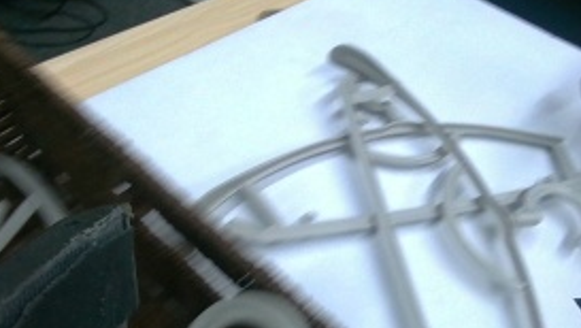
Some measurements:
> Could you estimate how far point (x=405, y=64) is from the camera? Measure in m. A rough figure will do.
about 0.52 meters
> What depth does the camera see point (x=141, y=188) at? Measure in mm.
about 222 millimeters
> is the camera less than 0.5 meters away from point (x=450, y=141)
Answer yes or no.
yes
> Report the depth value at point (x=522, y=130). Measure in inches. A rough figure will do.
about 18 inches
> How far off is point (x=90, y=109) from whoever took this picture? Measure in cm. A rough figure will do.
about 42 centimeters
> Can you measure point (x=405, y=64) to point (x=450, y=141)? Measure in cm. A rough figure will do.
about 13 centimeters
